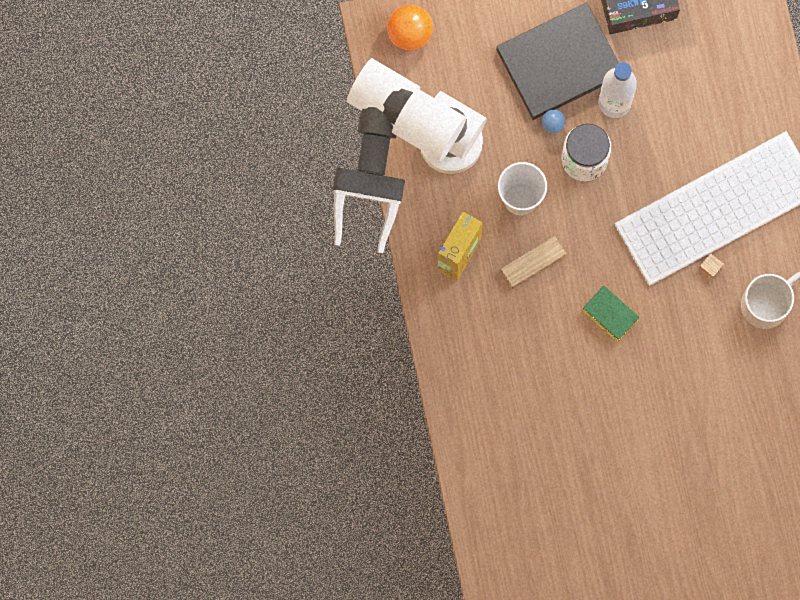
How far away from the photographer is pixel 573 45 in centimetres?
538.1

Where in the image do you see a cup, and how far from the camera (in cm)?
(522, 187), 536.0 cm

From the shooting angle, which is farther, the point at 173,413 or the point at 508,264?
the point at 173,413

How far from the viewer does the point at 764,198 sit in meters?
5.340

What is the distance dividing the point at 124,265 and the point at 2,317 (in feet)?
0.924

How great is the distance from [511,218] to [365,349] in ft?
3.258

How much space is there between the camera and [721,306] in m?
5.323

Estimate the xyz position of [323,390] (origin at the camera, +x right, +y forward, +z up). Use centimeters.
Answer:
(-16.2, 626.0, -19.2)

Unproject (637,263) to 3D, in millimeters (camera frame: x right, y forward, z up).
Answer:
(428, 5325, 66)

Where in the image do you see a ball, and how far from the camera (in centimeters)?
[553, 121], 534.2 centimeters

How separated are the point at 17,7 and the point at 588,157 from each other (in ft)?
5.539

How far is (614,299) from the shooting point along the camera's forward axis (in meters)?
5.295

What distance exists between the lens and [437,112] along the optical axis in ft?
16.120

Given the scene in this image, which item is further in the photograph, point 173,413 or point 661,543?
point 173,413

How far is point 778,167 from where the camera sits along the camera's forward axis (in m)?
5.352

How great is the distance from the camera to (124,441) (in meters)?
6.245

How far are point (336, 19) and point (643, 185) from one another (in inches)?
49.36

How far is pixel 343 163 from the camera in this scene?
6345 mm
